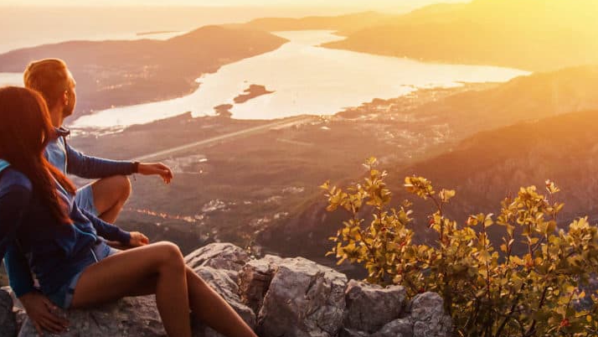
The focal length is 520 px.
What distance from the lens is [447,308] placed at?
19.6 feet

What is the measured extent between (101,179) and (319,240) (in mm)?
52865

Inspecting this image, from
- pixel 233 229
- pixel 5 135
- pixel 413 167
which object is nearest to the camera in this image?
pixel 5 135

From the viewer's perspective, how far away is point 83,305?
4205 mm

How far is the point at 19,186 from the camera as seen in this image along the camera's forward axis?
3.67m

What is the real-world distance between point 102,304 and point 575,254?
174 inches

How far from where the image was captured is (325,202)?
212 feet

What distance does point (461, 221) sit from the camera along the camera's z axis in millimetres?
64002

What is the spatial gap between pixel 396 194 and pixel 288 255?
51.6 feet

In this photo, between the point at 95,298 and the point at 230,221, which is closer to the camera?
the point at 95,298

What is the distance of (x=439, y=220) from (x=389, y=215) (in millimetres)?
619

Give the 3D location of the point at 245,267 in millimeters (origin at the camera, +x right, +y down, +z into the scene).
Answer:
(-597, 1120, 5801)

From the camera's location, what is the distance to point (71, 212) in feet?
13.8

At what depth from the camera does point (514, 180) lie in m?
75.1

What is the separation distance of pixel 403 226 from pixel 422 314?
119cm

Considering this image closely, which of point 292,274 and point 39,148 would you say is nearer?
point 39,148

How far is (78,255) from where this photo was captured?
4134 millimetres

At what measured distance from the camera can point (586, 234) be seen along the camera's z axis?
16.0 feet

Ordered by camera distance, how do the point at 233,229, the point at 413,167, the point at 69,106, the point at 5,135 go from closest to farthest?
1. the point at 5,135
2. the point at 69,106
3. the point at 233,229
4. the point at 413,167

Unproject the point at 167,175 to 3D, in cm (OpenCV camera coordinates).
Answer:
(-150, 9, 593)

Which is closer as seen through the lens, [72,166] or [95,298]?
[95,298]

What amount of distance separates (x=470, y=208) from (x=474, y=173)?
9.29 meters

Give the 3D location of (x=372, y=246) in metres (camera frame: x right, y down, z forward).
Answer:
(0.89, 0.94, 6.24)
